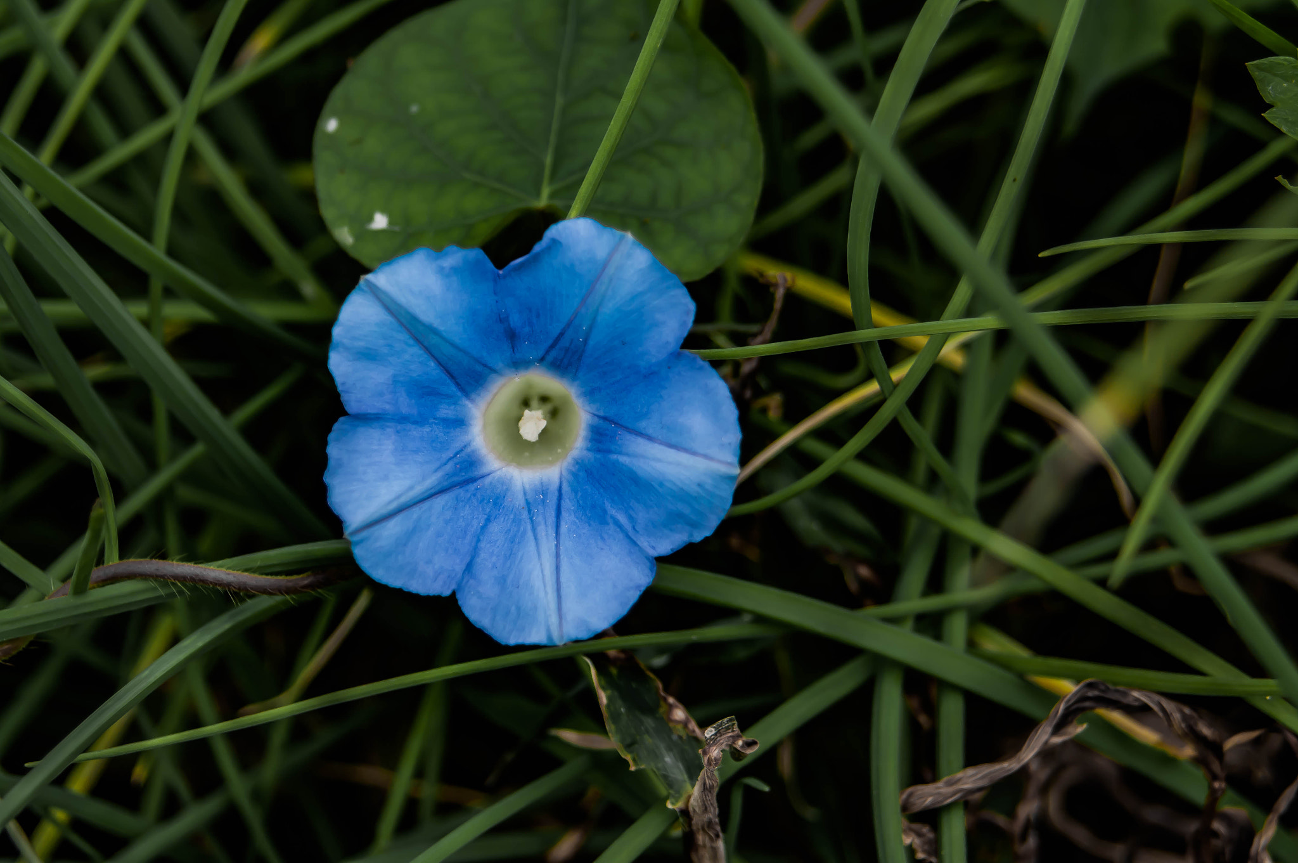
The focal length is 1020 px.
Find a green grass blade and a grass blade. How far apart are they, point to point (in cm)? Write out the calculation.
Green grass blade: pixel (442, 676), depth ≈ 12.1 cm
Grass blade: pixel (501, 809), depth ≈ 12.6 cm
Gap across the image ≈ 1.9 cm
Depth gap = 12.6 − 12.1 = 0.5 cm
Distance = √(gap across the image² + depth gap²) = √(1.9² + 0.5²) = 2.0 cm
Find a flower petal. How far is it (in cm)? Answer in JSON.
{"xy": [593, 301], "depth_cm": 11.3}
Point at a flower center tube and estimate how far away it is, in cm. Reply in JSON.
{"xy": [531, 421], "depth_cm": 12.6}
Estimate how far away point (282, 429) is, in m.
0.172
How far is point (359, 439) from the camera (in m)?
0.114
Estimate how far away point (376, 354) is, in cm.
11.3
